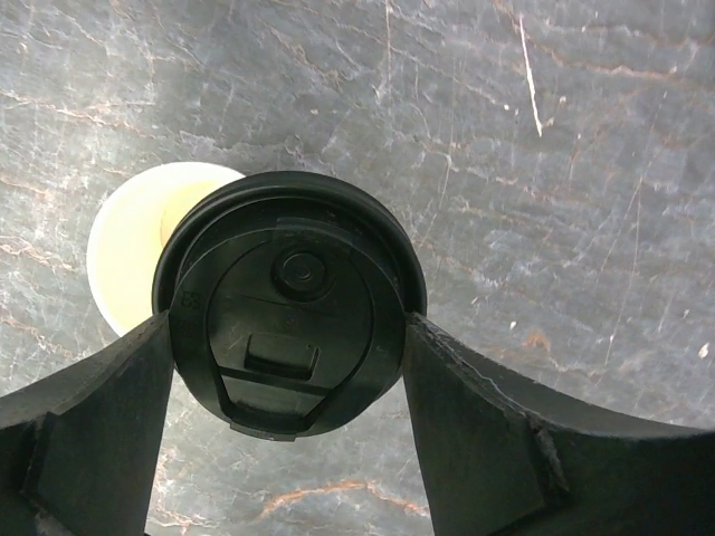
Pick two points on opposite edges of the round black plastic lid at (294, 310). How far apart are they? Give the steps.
Physical span ≈ 8.4 cm
Opposite edges: (240, 180), (343, 425)
Span in the image = √((343 - 240)² + (425 - 180)²) = 266 px
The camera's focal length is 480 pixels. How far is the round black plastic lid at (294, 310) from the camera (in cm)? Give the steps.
Distance from the camera = focal length · physical span / span in the image = 480 · 8.4 / 266 = 15.2 cm
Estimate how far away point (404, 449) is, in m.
0.336
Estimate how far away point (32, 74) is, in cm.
26.2
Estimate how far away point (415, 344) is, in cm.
13.1
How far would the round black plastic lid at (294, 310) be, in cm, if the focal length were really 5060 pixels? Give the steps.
Distance from the camera = focal length · physical span / span in the image = 5060 · 8.4 / 266 = 159.8 cm
